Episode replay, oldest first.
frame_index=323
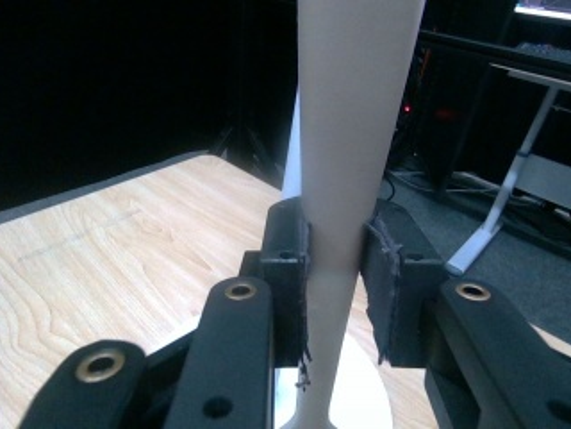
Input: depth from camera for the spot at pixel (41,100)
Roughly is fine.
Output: Approx. 128 cm
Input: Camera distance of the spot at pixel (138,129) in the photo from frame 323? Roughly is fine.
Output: Approx. 159 cm
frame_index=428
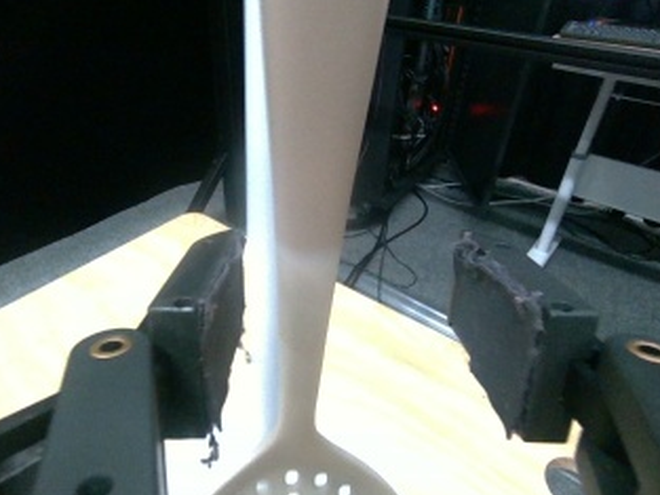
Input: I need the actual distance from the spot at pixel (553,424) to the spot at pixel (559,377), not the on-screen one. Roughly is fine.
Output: Approx. 1 cm
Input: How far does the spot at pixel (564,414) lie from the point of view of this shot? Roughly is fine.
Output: Approx. 8 cm
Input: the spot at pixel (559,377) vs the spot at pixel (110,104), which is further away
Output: The spot at pixel (110,104)
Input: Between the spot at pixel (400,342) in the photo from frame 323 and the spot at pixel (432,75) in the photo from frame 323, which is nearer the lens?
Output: The spot at pixel (400,342) in the photo from frame 323
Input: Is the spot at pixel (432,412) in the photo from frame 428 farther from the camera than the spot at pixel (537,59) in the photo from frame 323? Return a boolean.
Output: False
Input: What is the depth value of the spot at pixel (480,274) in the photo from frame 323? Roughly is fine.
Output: Approx. 147 cm
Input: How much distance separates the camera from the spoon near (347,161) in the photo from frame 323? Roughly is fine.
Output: Approx. 8 cm
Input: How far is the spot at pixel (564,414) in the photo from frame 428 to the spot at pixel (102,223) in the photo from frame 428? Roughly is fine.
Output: Approx. 180 cm
